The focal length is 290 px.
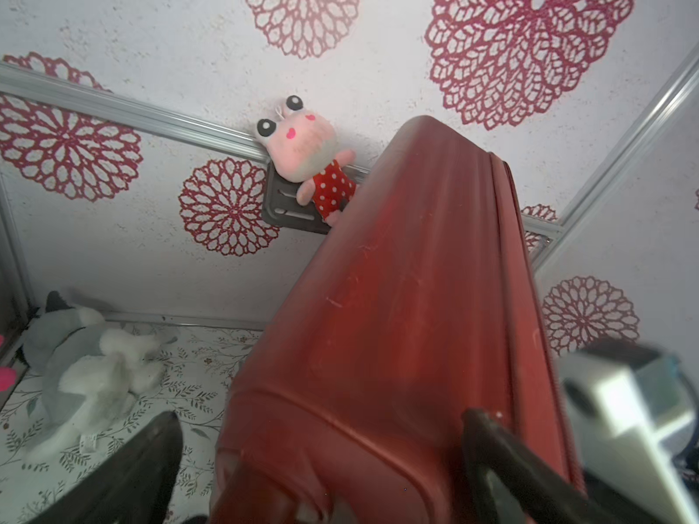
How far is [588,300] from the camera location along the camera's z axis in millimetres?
760

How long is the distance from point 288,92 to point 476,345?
47.0cm

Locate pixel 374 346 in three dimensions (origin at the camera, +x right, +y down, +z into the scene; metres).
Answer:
(0.009, 0.030, 0.112)

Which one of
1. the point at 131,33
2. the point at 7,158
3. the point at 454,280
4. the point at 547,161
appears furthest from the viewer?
the point at 547,161

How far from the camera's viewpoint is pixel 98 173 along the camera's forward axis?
468mm

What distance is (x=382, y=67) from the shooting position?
483mm

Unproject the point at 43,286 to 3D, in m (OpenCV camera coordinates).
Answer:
(-0.620, 0.046, 0.548)

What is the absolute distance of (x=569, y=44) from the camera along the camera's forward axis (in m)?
0.541

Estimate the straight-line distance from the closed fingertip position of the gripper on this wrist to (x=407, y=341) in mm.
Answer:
43

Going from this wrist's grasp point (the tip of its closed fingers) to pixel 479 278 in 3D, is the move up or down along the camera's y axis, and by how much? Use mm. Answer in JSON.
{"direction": "up", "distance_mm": 41}

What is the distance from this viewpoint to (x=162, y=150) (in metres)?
0.474

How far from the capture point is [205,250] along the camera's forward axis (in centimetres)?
59.7

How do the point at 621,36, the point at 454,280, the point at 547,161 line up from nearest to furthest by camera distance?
the point at 454,280 → the point at 621,36 → the point at 547,161

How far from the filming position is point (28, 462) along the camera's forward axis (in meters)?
0.384

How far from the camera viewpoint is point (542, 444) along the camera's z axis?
115 millimetres

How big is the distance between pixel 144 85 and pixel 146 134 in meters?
0.069

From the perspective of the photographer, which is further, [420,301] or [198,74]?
[198,74]

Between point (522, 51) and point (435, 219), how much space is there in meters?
0.526

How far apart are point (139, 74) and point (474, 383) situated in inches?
21.71

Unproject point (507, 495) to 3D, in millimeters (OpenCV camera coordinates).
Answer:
(43, 60, 84)

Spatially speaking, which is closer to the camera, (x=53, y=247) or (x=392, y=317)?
(x=392, y=317)

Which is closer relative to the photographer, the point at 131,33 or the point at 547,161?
the point at 131,33

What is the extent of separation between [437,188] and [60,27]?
53.1 cm

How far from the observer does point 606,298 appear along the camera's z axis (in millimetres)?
728

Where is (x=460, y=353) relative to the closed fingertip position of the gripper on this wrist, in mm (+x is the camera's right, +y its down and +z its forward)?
(53, -13, 33)

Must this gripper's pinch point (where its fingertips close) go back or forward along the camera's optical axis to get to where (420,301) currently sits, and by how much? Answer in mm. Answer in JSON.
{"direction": "forward", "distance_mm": 42}

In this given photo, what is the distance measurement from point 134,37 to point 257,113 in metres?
0.181
